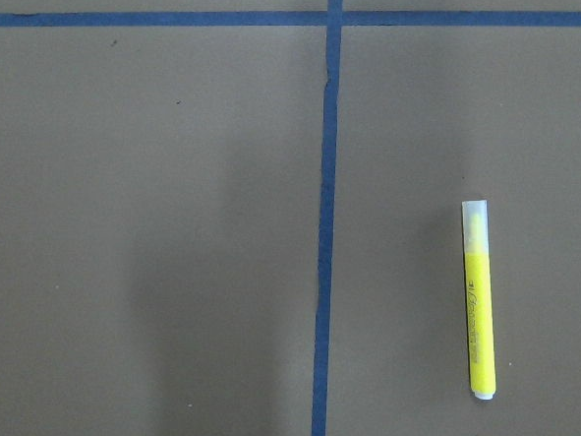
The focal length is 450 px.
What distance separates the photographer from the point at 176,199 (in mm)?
330

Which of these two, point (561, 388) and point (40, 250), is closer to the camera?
point (561, 388)

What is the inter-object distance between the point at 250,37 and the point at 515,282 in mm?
252

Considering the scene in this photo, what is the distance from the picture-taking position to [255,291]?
0.33m

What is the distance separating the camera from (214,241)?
0.33m

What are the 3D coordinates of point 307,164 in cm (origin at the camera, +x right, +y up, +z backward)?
(1.2, 3.8, -32.3)

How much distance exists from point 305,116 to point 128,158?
0.435 feet

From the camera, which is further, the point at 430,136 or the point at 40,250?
the point at 40,250

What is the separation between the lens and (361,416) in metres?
0.32

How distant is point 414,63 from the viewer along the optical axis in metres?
0.32

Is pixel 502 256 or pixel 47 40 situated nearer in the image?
pixel 502 256

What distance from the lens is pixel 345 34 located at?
0.32 m

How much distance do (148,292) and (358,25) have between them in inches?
9.55

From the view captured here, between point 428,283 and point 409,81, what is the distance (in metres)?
0.14

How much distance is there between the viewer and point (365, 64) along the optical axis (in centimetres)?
31.9

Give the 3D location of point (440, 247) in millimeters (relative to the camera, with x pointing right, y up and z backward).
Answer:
(104, -21, -316)

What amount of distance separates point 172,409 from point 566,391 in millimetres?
277

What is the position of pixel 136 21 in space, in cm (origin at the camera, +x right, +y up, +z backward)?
(-11.2, 14.3, -33.1)

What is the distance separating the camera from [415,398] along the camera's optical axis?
0.32 meters

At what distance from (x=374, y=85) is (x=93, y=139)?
0.677 feet

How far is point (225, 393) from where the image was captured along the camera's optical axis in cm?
32.7
